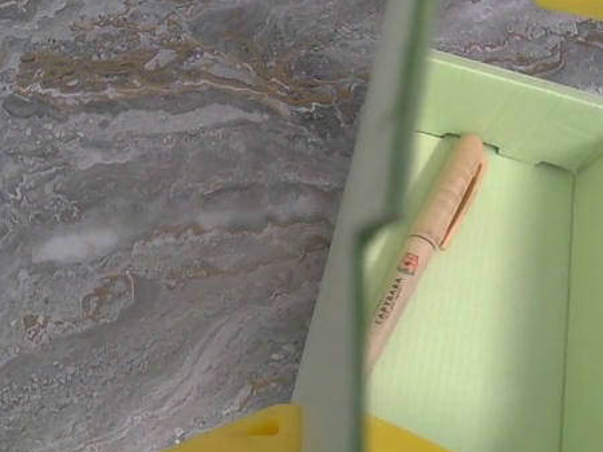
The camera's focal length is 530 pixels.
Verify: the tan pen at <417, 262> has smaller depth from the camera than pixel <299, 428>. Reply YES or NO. NO
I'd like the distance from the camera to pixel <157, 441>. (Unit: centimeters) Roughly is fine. 19 cm
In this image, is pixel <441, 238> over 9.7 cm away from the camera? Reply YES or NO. YES
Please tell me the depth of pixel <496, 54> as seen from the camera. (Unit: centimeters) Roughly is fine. 28 cm
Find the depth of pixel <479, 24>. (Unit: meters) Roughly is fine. 0.28 m
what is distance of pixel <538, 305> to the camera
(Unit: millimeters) 218 mm
